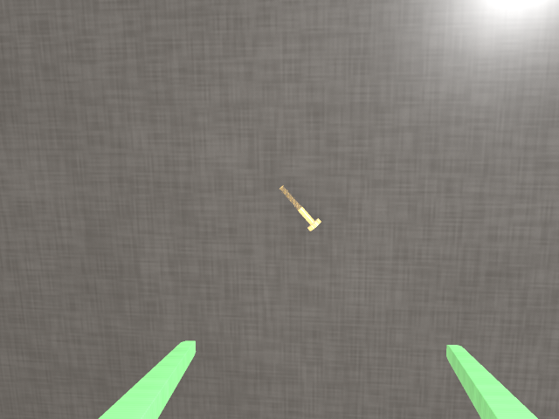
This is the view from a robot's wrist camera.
the bolt located at (x=301, y=210) depth (from camera) = 7.8 inches
line length the spot at (x=207, y=248) to the bolt located at (x=301, y=210) = 2.1 inches
3D distance between the spot at (x=189, y=99) and the spot at (x=150, y=10) = 1.7 inches
